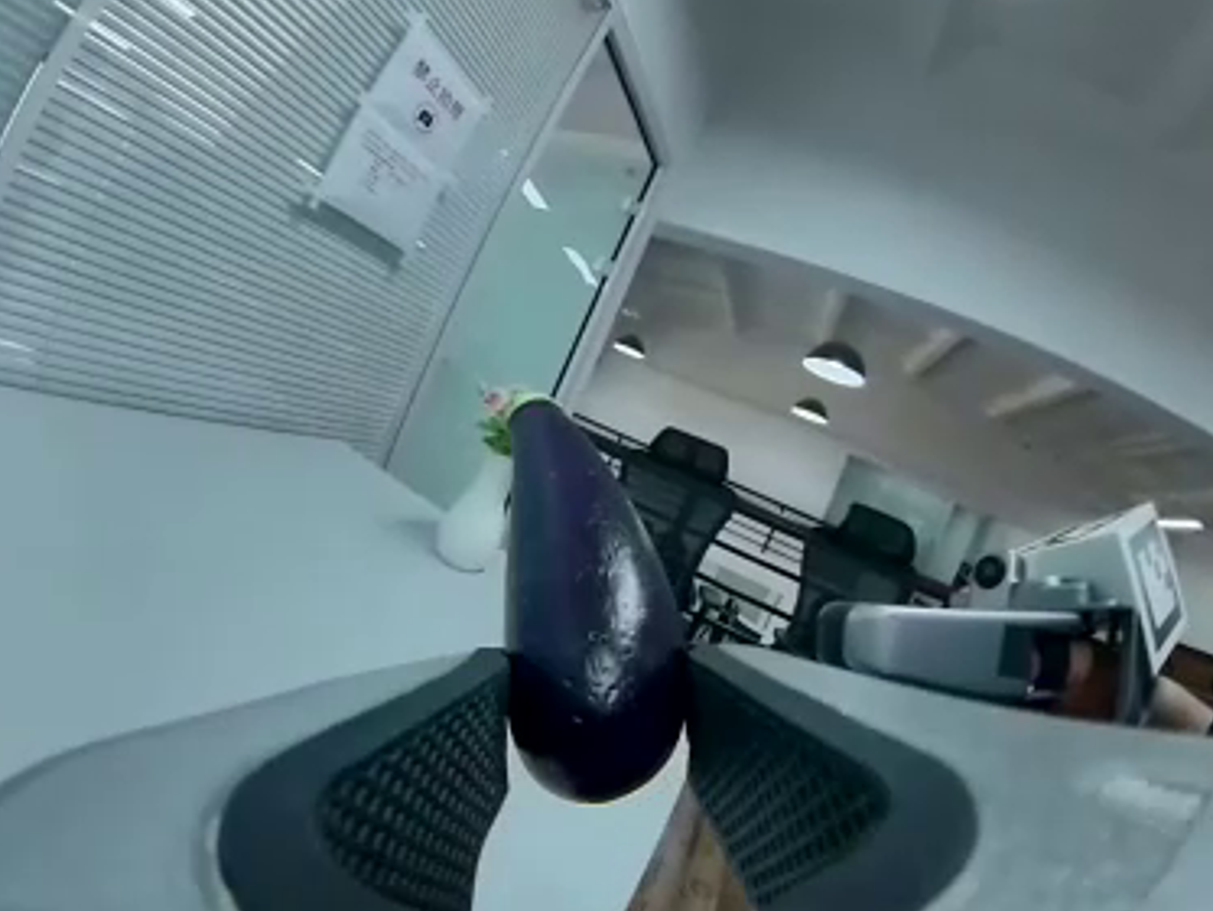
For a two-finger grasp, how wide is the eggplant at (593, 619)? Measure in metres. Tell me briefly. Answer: To grasp the eggplant at (593, 619), the gripper must open about 0.038 metres.
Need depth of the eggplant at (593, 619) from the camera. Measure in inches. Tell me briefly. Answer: The eggplant at (593, 619) lies at roughly 4.0 inches from the camera.
